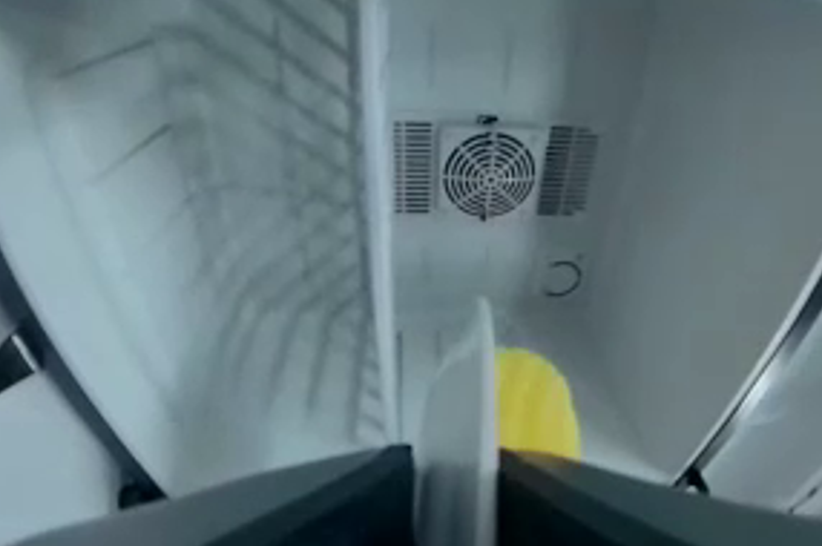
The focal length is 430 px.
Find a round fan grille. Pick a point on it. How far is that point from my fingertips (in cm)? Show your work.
Where the fingertips would meet: at (490, 439), depth ≈ 11.0 cm
Round fan grille: at (492, 173), depth ≈ 37.4 cm
Forward = object depth - fingertip depth = 37.4 - 11.0 = 26.4 cm
Right of the fingertips ≈ 2.0 cm
Down from the fingertips ≈ -11.1 cm
Straight-line distance = √(forward² + right² + down²) = √(26.4² + 2.0² + (-11.1)²) = 28.7 cm
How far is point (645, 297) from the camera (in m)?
0.37
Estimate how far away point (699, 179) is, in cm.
29.6
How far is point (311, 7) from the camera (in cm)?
29.2
